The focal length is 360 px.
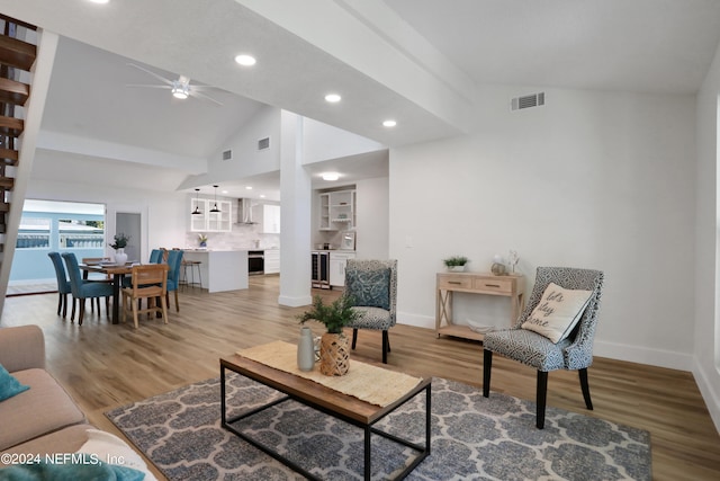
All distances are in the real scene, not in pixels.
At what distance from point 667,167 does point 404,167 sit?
2.86 metres

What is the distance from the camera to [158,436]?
2.23 meters

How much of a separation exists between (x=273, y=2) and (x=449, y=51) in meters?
2.09

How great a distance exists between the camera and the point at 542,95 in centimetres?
405

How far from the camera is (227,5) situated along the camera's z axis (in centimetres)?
206

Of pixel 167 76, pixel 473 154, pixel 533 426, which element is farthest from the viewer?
pixel 167 76

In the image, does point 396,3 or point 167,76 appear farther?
point 167,76

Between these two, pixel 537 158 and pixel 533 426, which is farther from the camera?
pixel 537 158

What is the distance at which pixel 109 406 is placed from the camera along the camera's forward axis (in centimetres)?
264

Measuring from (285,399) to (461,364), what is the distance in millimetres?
1794

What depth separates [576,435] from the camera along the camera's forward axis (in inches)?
89.3

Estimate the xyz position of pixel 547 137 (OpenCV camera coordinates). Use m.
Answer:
(2.07, -1.13, 4.02)

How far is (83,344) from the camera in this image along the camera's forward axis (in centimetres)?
415

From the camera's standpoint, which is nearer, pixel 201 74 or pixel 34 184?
pixel 201 74

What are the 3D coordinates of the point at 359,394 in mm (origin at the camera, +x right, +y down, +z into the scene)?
(-3, 767, 1814)

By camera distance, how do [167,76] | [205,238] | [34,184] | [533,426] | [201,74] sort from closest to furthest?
[533,426], [201,74], [167,76], [34,184], [205,238]

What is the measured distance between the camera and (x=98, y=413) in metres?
2.52

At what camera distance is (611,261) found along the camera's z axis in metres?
3.70

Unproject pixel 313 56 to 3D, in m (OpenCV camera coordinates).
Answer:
(-0.34, -1.33, 2.64)

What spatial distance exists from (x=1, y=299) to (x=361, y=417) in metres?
4.47

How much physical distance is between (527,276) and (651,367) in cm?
136

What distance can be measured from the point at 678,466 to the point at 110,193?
11326 millimetres

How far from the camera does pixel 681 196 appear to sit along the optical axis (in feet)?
11.1
